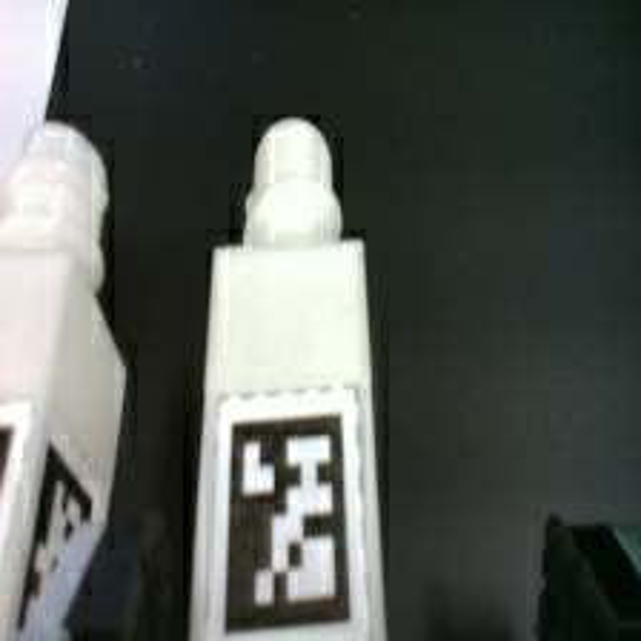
- What is the range offset of the surface at (436,596) behind the leg at (287,402)? Roughly is fine.
- 22 millimetres
- The surface at (553,310) is how far from the camera? Roughly is fine.
- 125 millimetres
- The surface at (536,510) is how far from the camera? Roughly is fine.
- 108 millimetres
- Less than 300 millimetres from the camera: is that where the surface at (155,201) is?
- yep
